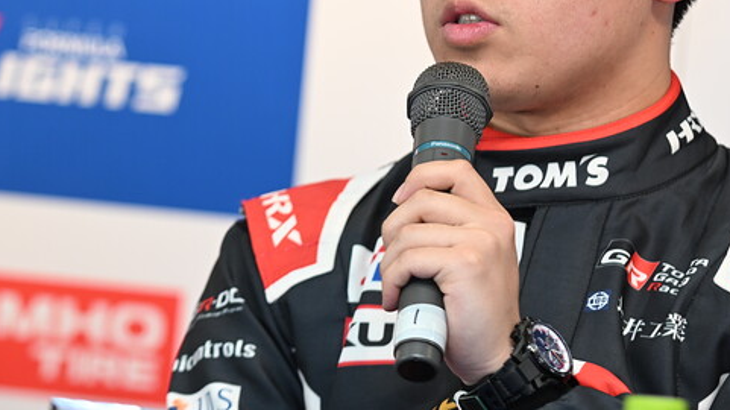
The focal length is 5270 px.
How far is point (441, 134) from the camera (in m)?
3.014
